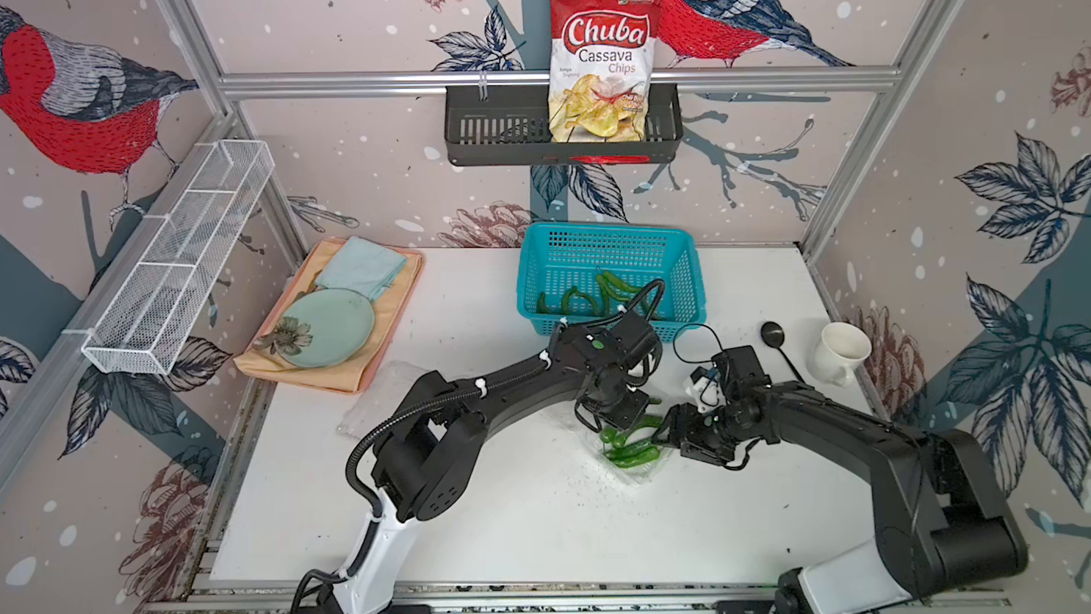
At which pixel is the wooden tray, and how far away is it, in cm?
(335, 313), 109.0 cm
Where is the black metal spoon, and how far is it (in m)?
(772, 333), 1.058 m
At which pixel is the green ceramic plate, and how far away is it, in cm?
(325, 328), 107.6 cm
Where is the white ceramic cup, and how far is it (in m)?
(831, 362), 0.931 m
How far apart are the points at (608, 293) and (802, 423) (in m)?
0.549
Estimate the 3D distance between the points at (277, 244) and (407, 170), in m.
0.349
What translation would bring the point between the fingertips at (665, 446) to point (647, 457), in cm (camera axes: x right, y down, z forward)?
-3.4, 1.2, -1.8
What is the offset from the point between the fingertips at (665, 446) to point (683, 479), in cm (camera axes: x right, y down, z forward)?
2.7, 5.2, -1.2
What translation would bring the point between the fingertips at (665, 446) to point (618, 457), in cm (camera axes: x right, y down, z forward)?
-8.0, 1.6, -0.9
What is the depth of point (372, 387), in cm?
100.9
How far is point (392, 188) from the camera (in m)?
1.146
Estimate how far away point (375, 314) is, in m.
1.093
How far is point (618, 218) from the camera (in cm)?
121.7
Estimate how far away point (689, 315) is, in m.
1.025
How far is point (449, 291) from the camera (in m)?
1.142
